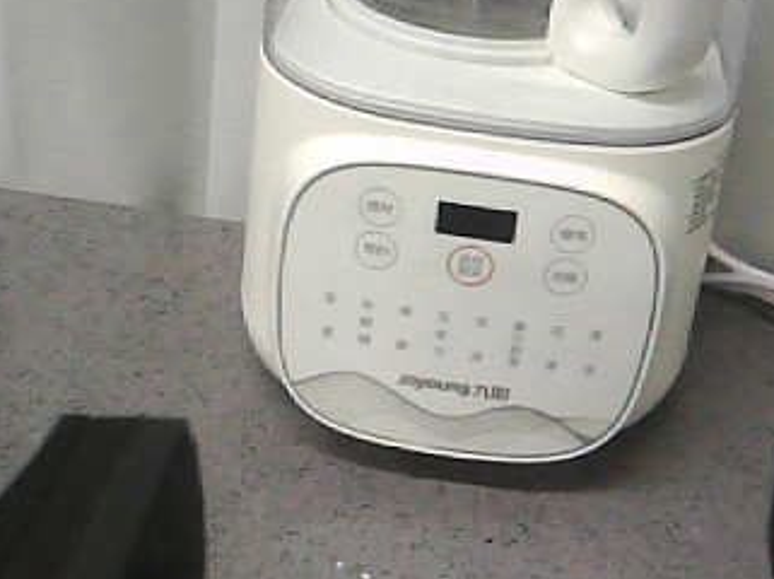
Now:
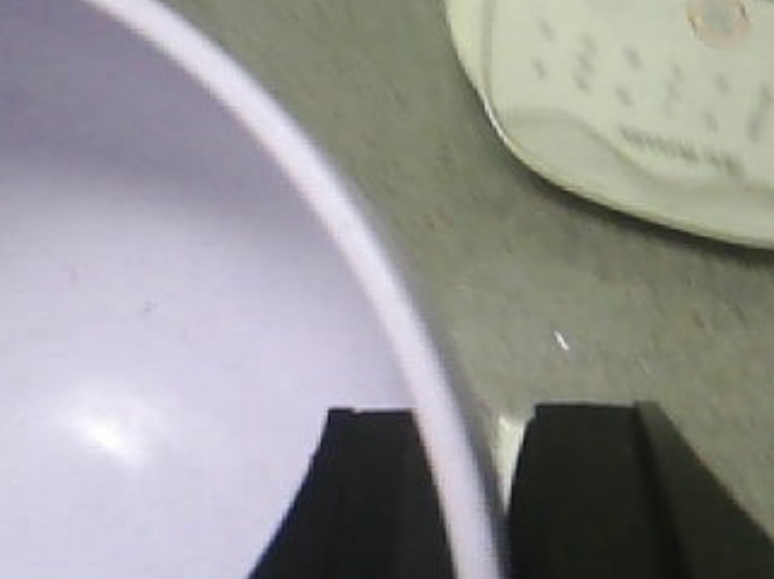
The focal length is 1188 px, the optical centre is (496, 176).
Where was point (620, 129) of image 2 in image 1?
[402, 375]
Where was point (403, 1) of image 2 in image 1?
[204, 318]
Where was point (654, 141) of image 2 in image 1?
[436, 383]
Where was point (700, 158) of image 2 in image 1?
[471, 390]
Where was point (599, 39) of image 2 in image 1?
[379, 299]
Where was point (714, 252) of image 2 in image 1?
[502, 486]
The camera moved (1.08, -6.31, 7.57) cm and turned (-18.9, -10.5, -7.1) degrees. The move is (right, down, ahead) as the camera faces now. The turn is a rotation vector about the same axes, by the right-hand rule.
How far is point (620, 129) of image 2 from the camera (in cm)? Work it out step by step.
Match in image 1: (402, 375)
Lens distortion: small
Corrected for the turn = (402, 375) rotated by (18.9, 10.5, 7.1) degrees = (622, -20)
Parallax in y = -20 - 129 = -149 px
Pixels from centre = -20 - 176 = -196 px
Depth = (focal length · move down - pixels from centre · move ahead) / parallax = (1188 · (-6.31) - (-196) · 7.57) / (-149) = (-7496.28 - (-1483.72)) / (-149) = -6012.56 / (-149) = 40.4 cm
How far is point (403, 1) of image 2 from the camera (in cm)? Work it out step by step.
Match in image 1: (204, 318)
Lens distortion: small
Corrected for the turn = (204, 318) rotated by (18.9, 10.5, 7.1) degrees = (435, -101)
Parallax in y = -101 - 1 = -102 px
Pixels from centre = -101 - 176 = -277 px
Depth = (focal length · move down - pixels from centre · move ahead) / parallax = (1188 · (-6.31) - (-277) · 7.57) / (-102) = (-7496.28 - (-2096.89)) / (-102) = -5399.39 / (-102) = 52.9 cm
